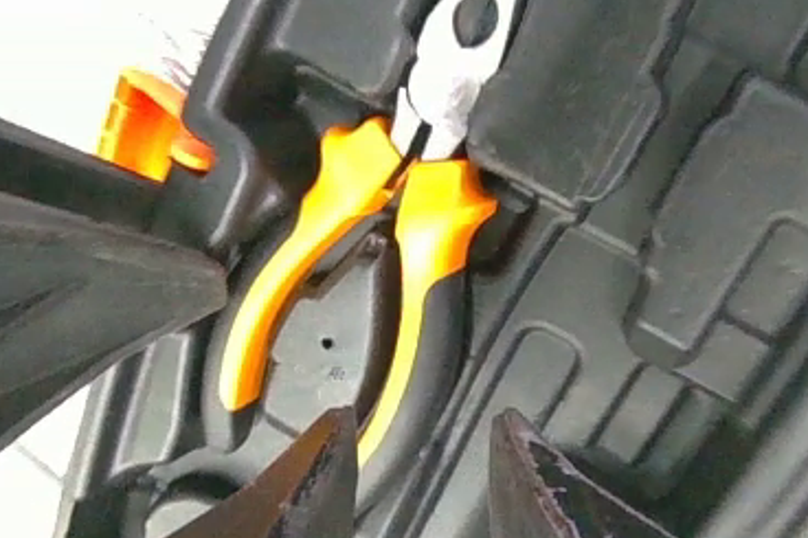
1. Determine if the moulded black case at <776, 141> is positioned left of the end effector. Yes or no?
no
2. How far must you still advance to be level with the pliers? No need to be exact.
approximately 64 millimetres
3. How far should you strafe to line up with the pliers? No need to be exact.
left by 10 millimetres
4. Where along the depth axis is the moulded black case at <776, 141>, counting from the camera? No need to be exact.
approximately 157 millimetres
